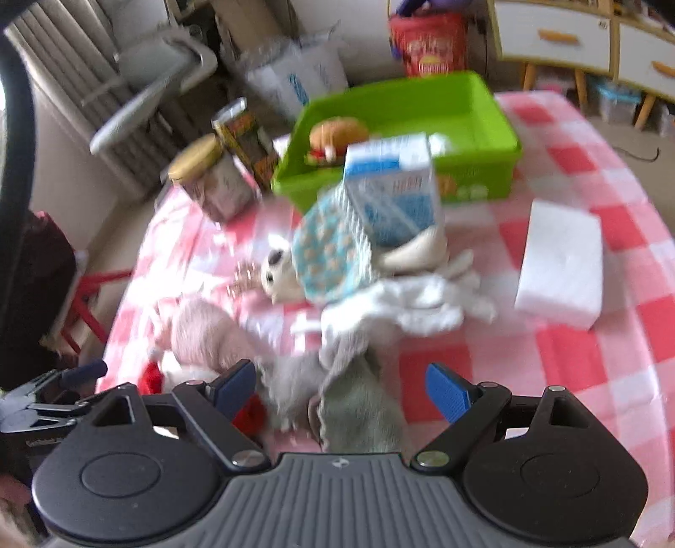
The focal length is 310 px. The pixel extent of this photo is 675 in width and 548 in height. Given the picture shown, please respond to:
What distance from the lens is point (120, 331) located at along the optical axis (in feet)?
1.327

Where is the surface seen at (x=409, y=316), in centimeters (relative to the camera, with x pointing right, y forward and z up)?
(4.4, 19.4, -1.5)

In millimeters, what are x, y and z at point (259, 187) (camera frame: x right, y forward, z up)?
(-115, 423, 151)

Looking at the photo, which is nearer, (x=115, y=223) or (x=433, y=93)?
(x=433, y=93)

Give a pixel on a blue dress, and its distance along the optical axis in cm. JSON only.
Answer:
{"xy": [325, 253], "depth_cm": 26.0}

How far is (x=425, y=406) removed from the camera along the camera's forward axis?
21.1cm

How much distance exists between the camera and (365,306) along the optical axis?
204mm

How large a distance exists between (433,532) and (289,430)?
22.0 centimetres

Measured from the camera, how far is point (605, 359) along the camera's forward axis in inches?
6.75

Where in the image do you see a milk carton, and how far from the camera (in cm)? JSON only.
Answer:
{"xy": [392, 186], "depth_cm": 21.0}

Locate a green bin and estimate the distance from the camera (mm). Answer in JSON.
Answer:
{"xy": [477, 122], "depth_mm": 352}

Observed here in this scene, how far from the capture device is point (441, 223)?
238mm

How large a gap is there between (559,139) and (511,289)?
0.806 ft

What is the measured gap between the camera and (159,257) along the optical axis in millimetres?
455

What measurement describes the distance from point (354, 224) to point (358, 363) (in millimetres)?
114

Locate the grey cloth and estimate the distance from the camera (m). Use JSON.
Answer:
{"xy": [359, 405], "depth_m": 0.183}

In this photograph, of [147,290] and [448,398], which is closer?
[448,398]

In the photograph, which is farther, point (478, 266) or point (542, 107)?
point (542, 107)

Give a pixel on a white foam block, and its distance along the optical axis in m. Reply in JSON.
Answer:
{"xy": [561, 270], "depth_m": 0.191}

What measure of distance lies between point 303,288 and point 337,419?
113 mm

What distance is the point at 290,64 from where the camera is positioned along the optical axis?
87.1 cm

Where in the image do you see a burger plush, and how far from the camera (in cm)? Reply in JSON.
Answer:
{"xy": [336, 135], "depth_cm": 29.8}

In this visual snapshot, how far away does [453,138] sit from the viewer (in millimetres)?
351
